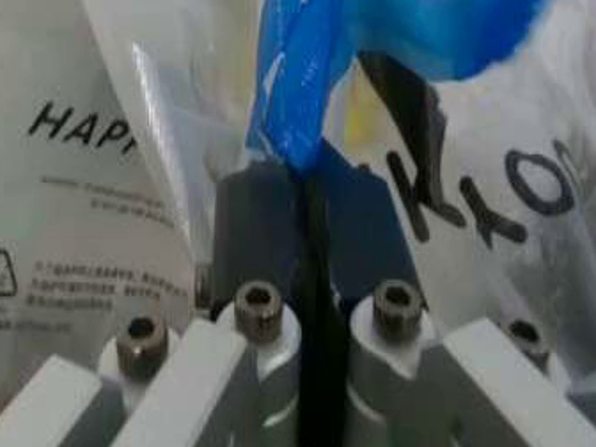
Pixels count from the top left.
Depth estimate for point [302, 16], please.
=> about 12.3 centimeters
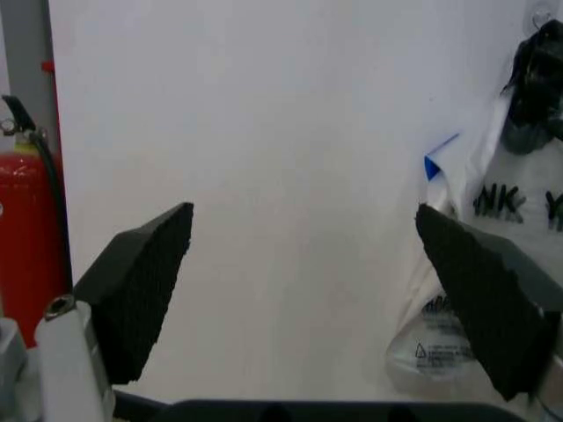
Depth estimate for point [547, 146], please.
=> about 40.4 centimeters
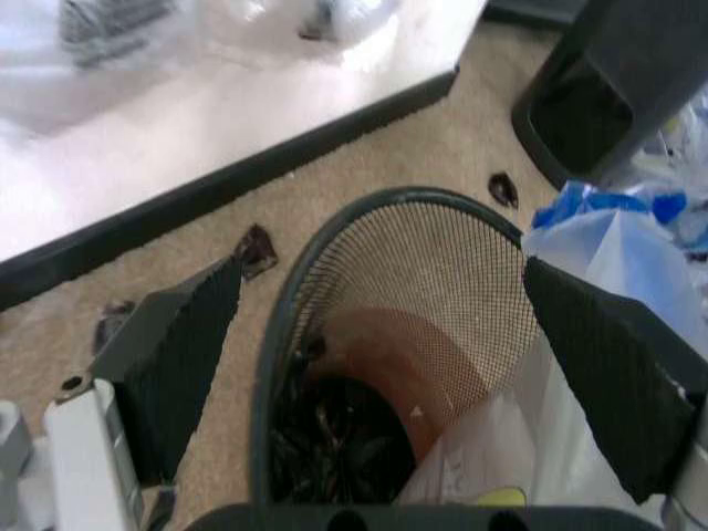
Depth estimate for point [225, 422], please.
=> about 39.3 centimeters
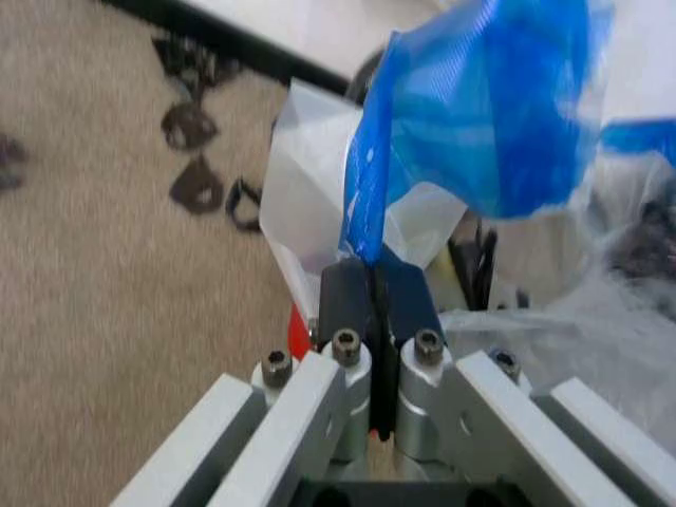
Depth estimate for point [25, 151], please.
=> about 39.3 centimeters
